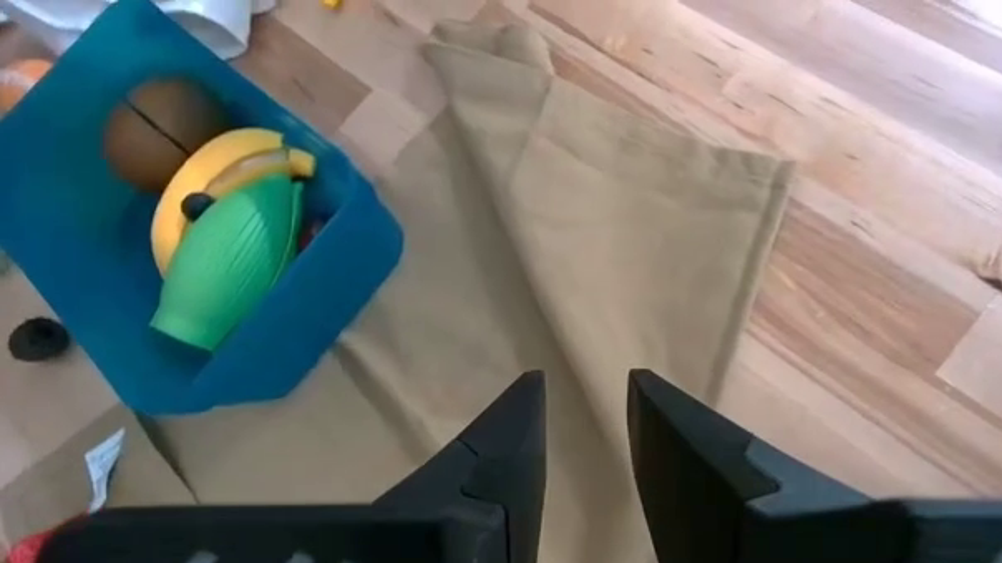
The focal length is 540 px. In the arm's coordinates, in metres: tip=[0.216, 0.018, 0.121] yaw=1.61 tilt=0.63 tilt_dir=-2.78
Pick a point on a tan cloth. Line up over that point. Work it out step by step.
Tan cloth: pixel (591, 223)
Going straight down, the gripper lands at: (633, 412)
Gap right in the picture ≈ -0.016 m
Gap up in the picture ≈ 0.087 m
Picture right, in the arm's axes = (cos(yaw), sin(yaw)) = (cos(1.61), sin(1.61)) = (-0.039, 0.999)
Picture up, in the arm's axes = (-sin(yaw), cos(yaw)) = (-0.999, -0.039)
Move = gap right × picture right + gap up × picture up = -0.016 × (-0.039, 0.999) + 0.087 × (-0.999, -0.039) = (-0.086, -0.019) m
Goal = tip + move = (0.216, 0.018) + (-0.086, -0.019) = (0.130, -0.001) m
Distance to move = √((-0.086)² + (-0.019)²) = 0.088 m
Lined up already (within 0.02 m)? 0.088 ≥ 0.02, so no
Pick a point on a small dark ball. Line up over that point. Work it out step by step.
Small dark ball: pixel (38, 341)
Going straight down, the gripper lands at: (633, 412)
Gap right in the picture ≈ -0.312 m
Gap up in the picture ≈ 0.036 m
Picture right, in the arm's axes = (cos(yaw), sin(yaw)) = (cos(1.61), sin(1.61)) = (-0.039, 0.999)
Picture up, in the arm's axes = (-sin(yaw), cos(yaw)) = (-0.999, -0.039)
Move = gap right × picture right + gap up × picture up = -0.312 × (-0.039, 0.999) + 0.036 × (-0.999, -0.039) = (-0.024, -0.313) m
Goal = tip + move = (0.216, 0.018) + (-0.024, -0.313) = (0.192, -0.295) m
Distance to move = √((-0.024)² + (-0.313)²) = 0.314 m
Lined up already (within 0.02 m)? 0.314 ≥ 0.02, so no
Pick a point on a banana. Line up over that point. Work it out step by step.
Banana: pixel (244, 155)
Going straight down, the gripper lands at: (633, 412)
Gap right in the picture ≈ -0.185 m
Gap up in the picture ≈ 0.124 m
Picture right, in the arm's axes = (cos(yaw), sin(yaw)) = (cos(1.61), sin(1.61)) = (-0.039, 0.999)
Picture up, in the arm's axes = (-sin(yaw), cos(yaw)) = (-0.999, -0.039)
Move = gap right × picture right + gap up × picture up = -0.185 × (-0.039, 0.999) + 0.124 × (-0.999, -0.039) = (-0.117, -0.190) m
Goal = tip + move = (0.216, 0.018) + (-0.117, -0.190) = (0.099, -0.172) m
Distance to move = √((-0.117)² + (-0.190)²) = 0.223 m
Lined up already (within 0.02 m)? 0.223 ≥ 0.02, so no
